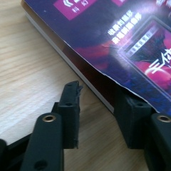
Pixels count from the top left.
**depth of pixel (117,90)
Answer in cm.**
9.2 cm

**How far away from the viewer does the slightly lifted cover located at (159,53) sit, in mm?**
101 mm

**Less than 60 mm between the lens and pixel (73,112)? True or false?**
False

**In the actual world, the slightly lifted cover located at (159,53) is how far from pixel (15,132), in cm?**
10.9 cm

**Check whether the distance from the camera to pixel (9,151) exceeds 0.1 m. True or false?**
False

